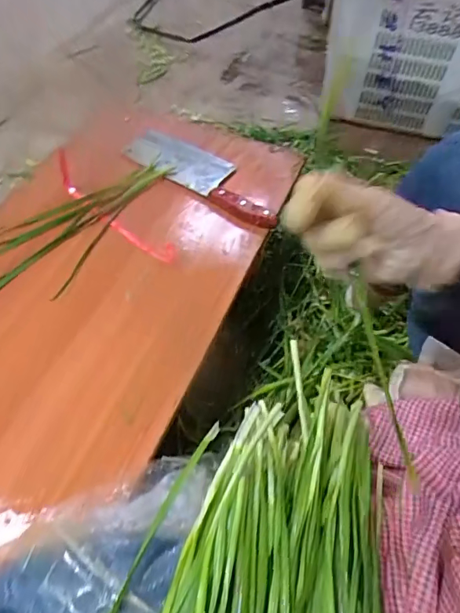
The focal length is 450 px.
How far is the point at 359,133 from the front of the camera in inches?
49.56

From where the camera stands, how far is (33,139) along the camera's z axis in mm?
1202

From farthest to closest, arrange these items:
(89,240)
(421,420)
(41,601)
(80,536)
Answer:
(89,240) → (421,420) → (80,536) → (41,601)

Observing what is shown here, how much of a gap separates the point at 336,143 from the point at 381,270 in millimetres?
1080

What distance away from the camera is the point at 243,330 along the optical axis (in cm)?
68.9

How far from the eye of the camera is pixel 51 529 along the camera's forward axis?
34.1 centimetres

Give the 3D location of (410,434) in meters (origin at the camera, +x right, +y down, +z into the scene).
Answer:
(0.184, 0.131, 0.456)

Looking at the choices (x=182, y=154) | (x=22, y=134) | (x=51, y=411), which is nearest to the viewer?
(x=51, y=411)

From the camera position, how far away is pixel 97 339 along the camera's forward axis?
22.10 inches

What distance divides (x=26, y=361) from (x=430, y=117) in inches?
45.08

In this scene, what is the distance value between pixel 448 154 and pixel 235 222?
298mm

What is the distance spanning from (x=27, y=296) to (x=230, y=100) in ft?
3.996

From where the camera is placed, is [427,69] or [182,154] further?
[427,69]

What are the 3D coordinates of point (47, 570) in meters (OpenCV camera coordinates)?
(-0.127, 0.183, 0.310)

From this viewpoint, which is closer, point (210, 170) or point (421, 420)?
point (421, 420)

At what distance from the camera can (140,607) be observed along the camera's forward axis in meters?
0.303

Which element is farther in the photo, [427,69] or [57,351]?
[427,69]

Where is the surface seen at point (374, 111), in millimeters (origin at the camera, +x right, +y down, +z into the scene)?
(386, -522, 1194)

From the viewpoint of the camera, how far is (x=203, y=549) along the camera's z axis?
1.008ft

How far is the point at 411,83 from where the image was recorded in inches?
43.80

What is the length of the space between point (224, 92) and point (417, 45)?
2.161 ft

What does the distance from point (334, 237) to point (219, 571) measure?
0.781ft

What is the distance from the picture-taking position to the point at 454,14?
3.209 ft
